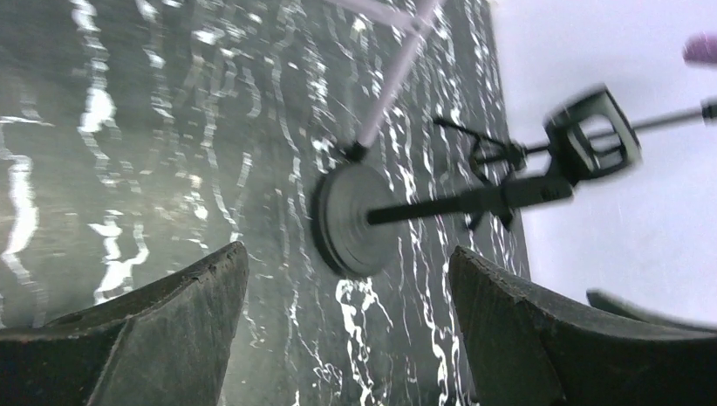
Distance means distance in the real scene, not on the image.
Operator: How far would I have to move to get from the point at 344,207 to the point at 27,120 in a straight line? No need to be exact. Say it as you would aloud.
Robot: two hundred twenty-two millimetres
Operator: Would you say the point at 652,237 lies more than 1000 millimetres from where the camera is?
Robot: no
Operator: Quick one: depth of the point at 235,256? No need to be exact. Say it as you would aloud.
Robot: one hundred thirty-two millimetres
Operator: Between the point at 615,189 and the point at 563,189, which is further from where the shot was taken?
Robot: the point at 615,189
Operator: How far does the camera sit from the point at 27,120? No need to be exact. Say it as you would aloud.
Robot: one hundred ninety millimetres
Operator: Calculate the distance from the point at 652,237 to the point at 235,256. No need to be exact. Say it as you would aloud.
Robot: seven hundred seventy-two millimetres
